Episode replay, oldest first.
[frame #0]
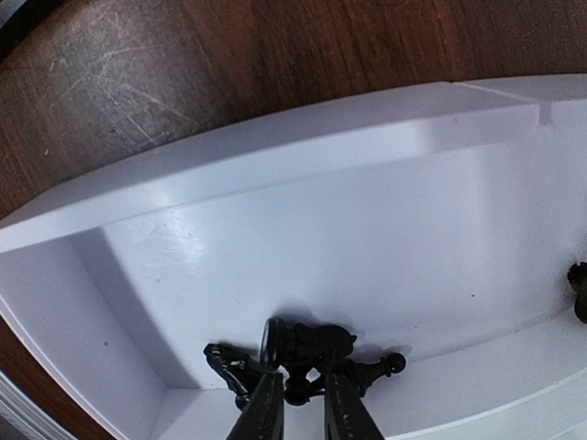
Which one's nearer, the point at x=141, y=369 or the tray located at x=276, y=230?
the tray located at x=276, y=230
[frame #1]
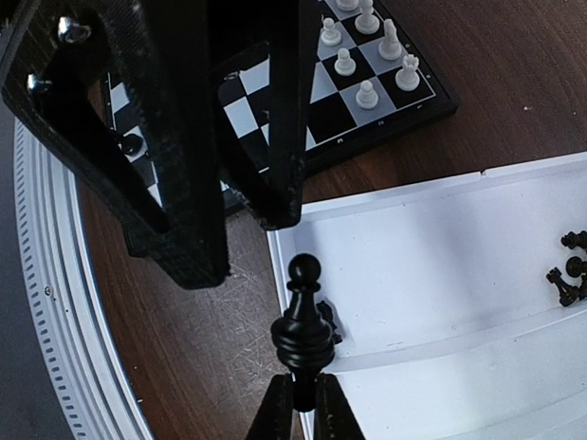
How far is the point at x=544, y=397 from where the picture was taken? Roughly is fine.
17 cm
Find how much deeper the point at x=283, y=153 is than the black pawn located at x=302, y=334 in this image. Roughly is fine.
2 cm
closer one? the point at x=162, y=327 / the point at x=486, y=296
the point at x=486, y=296
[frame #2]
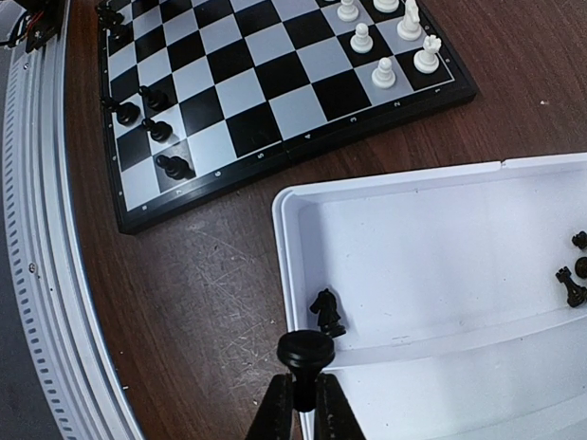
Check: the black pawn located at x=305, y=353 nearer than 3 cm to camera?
no
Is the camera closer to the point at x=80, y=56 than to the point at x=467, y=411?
no
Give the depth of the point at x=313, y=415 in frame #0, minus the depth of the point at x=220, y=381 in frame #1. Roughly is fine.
-12 cm
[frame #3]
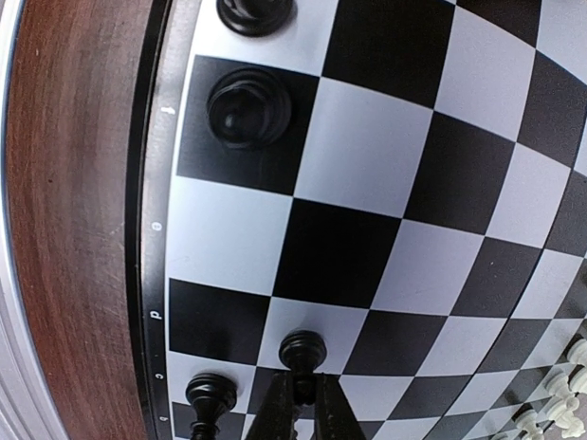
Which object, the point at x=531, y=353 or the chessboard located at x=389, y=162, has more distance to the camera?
the point at x=531, y=353
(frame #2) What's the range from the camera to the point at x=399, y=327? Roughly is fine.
19 cm
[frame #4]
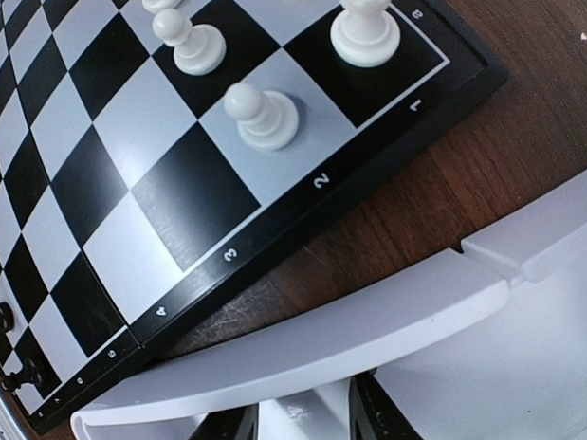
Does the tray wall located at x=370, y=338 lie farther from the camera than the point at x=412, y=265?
no
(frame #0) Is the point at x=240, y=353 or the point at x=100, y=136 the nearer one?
the point at x=100, y=136
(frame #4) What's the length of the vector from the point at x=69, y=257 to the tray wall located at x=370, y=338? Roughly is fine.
11 cm
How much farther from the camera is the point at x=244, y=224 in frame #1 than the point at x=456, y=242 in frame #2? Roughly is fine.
5 cm
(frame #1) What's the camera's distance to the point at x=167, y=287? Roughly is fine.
25 cm
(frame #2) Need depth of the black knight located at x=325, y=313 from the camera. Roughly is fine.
19 cm
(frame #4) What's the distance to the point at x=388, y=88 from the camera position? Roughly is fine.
8 cm
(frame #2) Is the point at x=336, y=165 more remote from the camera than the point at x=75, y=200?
no
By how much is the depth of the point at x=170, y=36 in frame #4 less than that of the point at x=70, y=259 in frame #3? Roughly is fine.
4 cm
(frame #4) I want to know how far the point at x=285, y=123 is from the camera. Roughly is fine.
8 cm
